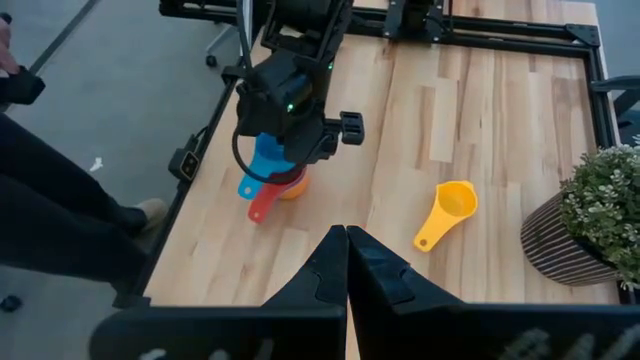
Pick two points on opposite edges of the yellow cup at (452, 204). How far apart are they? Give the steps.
True size: about 11.6 cm
Edges: (436, 243), (463, 181)
Size in pixels = sqrt((463 - 436)^2 + (243 - 181)^2) = 68 px
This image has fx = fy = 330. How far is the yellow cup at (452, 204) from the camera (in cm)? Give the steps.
Depth = focal length * true size / size in pixels = 330 * 11.6 / 68 = 56.3 cm
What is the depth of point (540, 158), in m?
0.589
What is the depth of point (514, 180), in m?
0.574
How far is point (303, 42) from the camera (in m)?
0.344
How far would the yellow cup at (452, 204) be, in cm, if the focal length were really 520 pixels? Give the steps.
Depth = focal length * true size / size in pixels = 520 * 11.6 / 68 = 88.7 cm
